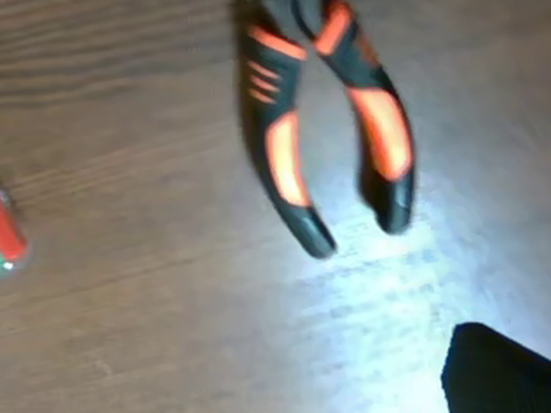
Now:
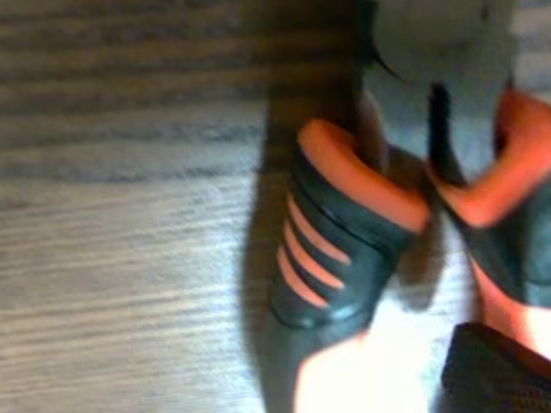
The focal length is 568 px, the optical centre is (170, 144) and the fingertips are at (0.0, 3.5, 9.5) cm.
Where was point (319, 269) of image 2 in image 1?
[266, 84]
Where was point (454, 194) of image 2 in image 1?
[312, 42]
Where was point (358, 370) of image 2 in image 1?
[297, 137]
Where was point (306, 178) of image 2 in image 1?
[253, 46]
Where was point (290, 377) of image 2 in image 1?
[266, 144]
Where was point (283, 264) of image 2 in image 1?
[253, 92]
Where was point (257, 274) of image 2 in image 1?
[247, 111]
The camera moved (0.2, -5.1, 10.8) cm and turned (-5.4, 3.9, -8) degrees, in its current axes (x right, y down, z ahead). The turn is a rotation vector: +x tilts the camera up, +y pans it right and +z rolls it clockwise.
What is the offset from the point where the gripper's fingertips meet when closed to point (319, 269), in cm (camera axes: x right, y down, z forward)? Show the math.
Same point in image 1: (266, 84)
Lens distortion: small
With the camera's turn undone = (266, 84) rotated by (5.4, -3.9, 8) degrees = (239, 42)
Shift in y = 42 − 269 = -227 px
Pixels from centre = 42 − 144 = -102 px
Depth = (focal length × move down − pixels from centre × move ahead) ÷ shift = (568 × (-5.1) − (-102) × 10.8) ÷ (-227) = (-2896.8 − (-1101.6)) ÷ (-227) = -1795.2 ÷ (-227) = 7.9 cm
Right of the camera = (x − centre x) × depth ÷ focal length = (319 − 170) × 7.9 ÷ 568 = 2.1 cm
Down from the camera = (y − centre y) × depth ÷ focal length = (269 − 144) × 7.9 ÷ 568 = 1.7 cm
From the fingertips = (right, down, depth) − fingertips = (2.1, 1.7, 7.9) − (0.0, 3.5, 9.5) = (2.1, -1.8, -1.6) cm
Between the fingers? no
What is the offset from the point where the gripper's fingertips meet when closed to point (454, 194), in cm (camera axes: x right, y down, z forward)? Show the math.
Same point in image 1: (312, 42)
Lens distortion: small
With the camera's turn undone = (312, 42) rotated by (5.4, -3.9, 8) degrees = (291, 6)
Shift in y = 6 − 194 = -188 px
Pixels from centre = 6 − 144 = -138 px
Depth = (focal length × move down − pixels from centre × move ahead) ÷ shift = (568 × (-5.1) − (-138) × 10.8) ÷ (-188) = (-2896.8 − (-1490.4)) ÷ (-188) = -1406.4 ÷ (-188) = 7.5 cm
Right of the camera = (x − centre x) × depth ÷ focal length = (454 − 170) × 7.5 ÷ 568 = 3.8 cm
Down from the camera = (y − centre y) × depth ÷ focal length = (194 − 144) × 7.5 ÷ 568 = 0.7 cm
From the fingertips = (right, down, depth) − fingertips = (3.8, 0.7, 7.5) − (0.0, 3.5, 9.5) = (3.8, -2.8, -2.0) cm
Between the fingers? no
